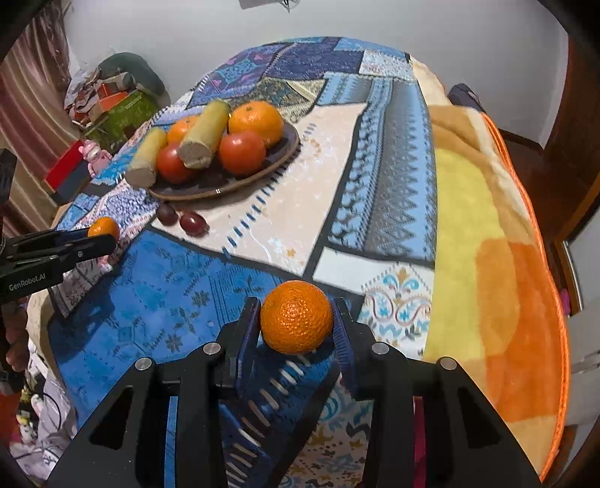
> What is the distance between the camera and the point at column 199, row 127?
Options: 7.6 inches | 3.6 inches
7.6 inches
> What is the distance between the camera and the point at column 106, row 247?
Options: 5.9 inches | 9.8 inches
5.9 inches
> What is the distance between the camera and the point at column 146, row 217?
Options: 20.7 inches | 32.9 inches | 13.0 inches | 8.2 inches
8.2 inches
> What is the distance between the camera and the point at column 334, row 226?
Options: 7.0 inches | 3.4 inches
7.0 inches
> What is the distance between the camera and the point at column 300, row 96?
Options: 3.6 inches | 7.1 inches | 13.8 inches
13.8 inches
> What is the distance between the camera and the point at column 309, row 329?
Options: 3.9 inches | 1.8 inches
3.9 inches
